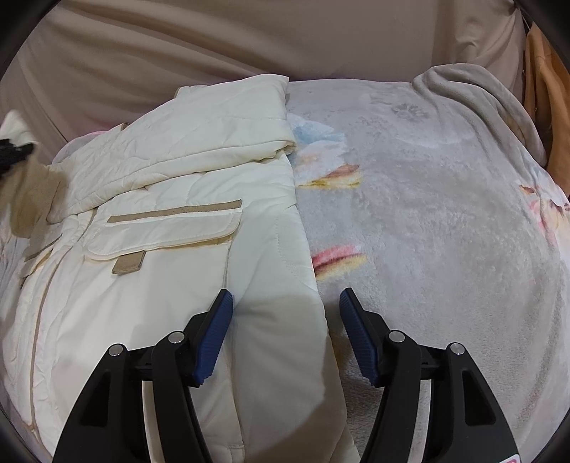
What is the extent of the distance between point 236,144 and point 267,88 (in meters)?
0.111

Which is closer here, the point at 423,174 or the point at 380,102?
the point at 423,174

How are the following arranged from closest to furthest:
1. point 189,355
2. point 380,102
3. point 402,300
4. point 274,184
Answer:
1. point 189,355
2. point 402,300
3. point 274,184
4. point 380,102

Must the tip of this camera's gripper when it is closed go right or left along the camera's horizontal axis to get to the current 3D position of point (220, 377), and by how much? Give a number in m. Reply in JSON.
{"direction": "left", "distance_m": 0.033}

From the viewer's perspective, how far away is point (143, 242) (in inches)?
5.71

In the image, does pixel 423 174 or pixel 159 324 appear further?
pixel 423 174

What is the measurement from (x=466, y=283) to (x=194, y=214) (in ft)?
0.684

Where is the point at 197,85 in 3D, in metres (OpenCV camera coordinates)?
(-0.178, -0.302, 0.332)

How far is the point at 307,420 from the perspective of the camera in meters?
0.072

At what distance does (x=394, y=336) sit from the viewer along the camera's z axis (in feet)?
0.230

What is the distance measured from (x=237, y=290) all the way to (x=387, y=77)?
48.0 centimetres

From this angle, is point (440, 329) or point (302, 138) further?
point (302, 138)

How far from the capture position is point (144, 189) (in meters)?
0.201

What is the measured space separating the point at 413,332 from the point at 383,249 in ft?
0.205

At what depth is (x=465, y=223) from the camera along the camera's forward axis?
15.0cm

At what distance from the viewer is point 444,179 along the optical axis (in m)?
0.185

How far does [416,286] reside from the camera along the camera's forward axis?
12.2 centimetres

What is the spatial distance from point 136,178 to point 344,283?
0.770 feet

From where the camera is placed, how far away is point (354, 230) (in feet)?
0.519

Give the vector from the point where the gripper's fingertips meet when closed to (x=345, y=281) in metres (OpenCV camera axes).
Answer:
(0.035, -0.010, 0.004)

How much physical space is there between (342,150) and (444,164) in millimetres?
126

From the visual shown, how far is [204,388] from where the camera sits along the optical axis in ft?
0.274

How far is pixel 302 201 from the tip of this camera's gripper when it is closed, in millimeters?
89

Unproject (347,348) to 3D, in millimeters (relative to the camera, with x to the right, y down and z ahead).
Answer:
(32, 59, 105)

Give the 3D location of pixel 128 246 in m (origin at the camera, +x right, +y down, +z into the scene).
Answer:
(-0.127, 0.007, 0.144)

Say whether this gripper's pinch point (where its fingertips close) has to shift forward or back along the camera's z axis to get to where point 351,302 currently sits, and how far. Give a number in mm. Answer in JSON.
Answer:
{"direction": "back", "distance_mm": 32}

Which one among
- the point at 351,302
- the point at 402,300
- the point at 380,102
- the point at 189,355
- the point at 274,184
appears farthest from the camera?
the point at 380,102
